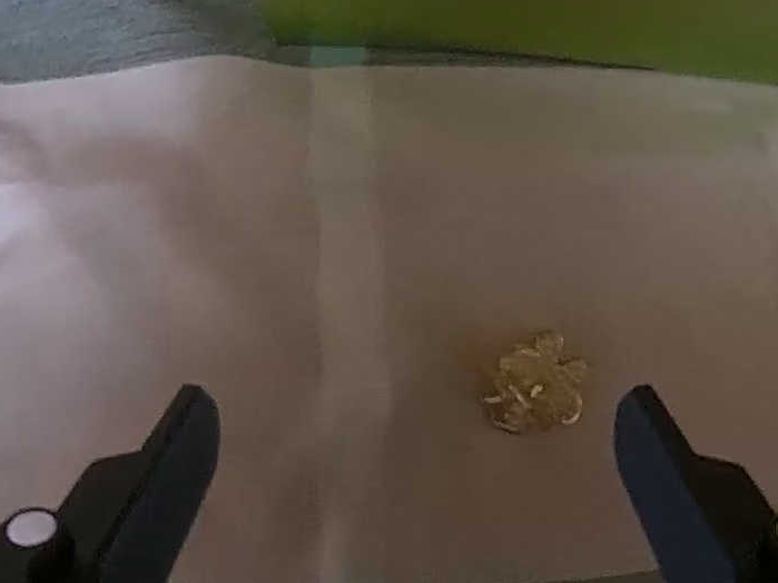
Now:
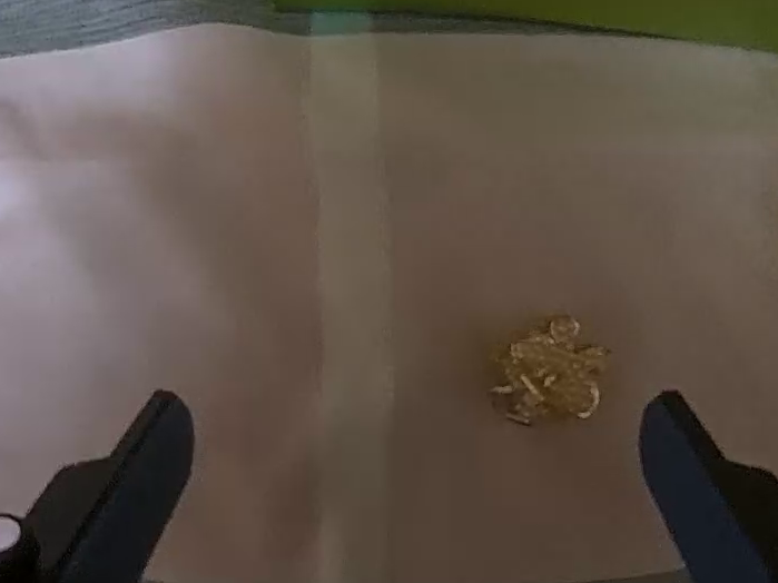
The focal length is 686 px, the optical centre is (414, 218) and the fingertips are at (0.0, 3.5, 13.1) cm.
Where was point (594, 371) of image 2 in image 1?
[578, 382]
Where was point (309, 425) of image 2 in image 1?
[311, 433]
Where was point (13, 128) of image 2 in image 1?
[26, 152]
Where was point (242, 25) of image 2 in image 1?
[246, 57]
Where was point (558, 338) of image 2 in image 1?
[543, 352]
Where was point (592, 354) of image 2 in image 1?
[576, 366]
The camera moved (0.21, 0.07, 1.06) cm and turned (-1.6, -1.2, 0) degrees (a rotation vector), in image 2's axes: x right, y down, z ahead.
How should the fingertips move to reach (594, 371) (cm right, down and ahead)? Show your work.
In image 1: (578, 382)
Lens distortion: small
Corrected for the turn = (578, 382) rotated by (1.6, 1.2, 0) degrees = (592, 363)
Disparity in y = 363 - 371 = -8 px, too small to triangulate
Estimated depth ≈ 13.1 cm
Right of the camera ≈ 3.6 cm
Down from the camera ≈ 3.1 cm
From the fingertips = (right, down, depth) - fingertips = (3.6, 3.1, 13.1) - (0.0, 3.5, 13.1) = (3.6, -0.4, 0.0) cm
If I closed now, would that point be between the fingertips? maybe
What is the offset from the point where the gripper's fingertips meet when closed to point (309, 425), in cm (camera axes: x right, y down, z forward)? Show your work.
In image 1: (311, 433)
Lens distortion: small
Corrected for the turn = (311, 433) rotated by (1.6, 1.2, 0) degrees = (326, 412)
Disparity in x = 326 - 309 = 17 px
Pixels from centre = 326 - 414 = -88 px
Depth = (focal length · move right - pixels from centre · move ahead) / disparity = (686 · 0.21 - (-88) · 1.06) / 17 = (144.06 - (-93.28)) / 17 = 237.34 / 17 = 14.0 cm
Right of the camera ≈ -2.2 cm
Down from the camera ≈ 4.4 cm
From the fingertips = (right, down, depth) - fingertips = (-2.2, 4.4, 14.0) - (0.0, 3.5, 13.1) = (-2.2, 0.9, 0.9) cm
If I closed now, would that point be between the fingertips? maybe
